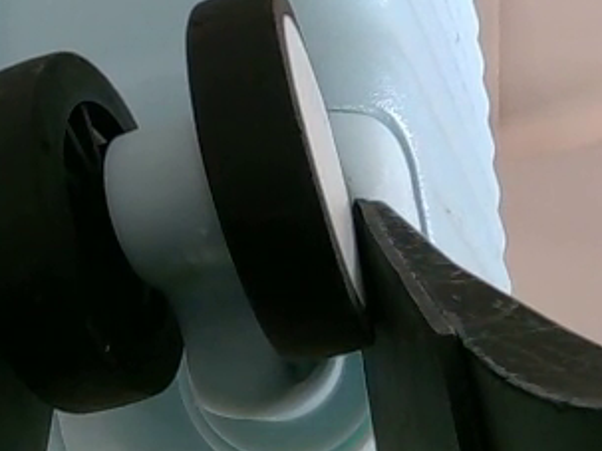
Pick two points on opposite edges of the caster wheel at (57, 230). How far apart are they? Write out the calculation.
True size ≈ 5.1 cm
Edge pixels: (21, 64), (96, 409)
Apparent size = sqrt((96 - 21)^2 + (409 - 64)^2) = 353 px
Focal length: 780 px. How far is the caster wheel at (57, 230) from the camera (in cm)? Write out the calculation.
Distance from the camera = focal length * true size / apparent size = 780 * 5.1 / 353 = 11.3 cm
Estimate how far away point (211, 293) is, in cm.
12.3
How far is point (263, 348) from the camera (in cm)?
12.8
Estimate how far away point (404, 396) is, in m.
0.100
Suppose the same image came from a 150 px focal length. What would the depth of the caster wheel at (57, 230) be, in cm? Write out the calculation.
Distance from the camera = focal length * true size / apparent size = 150 * 5.1 / 353 = 2.2 cm
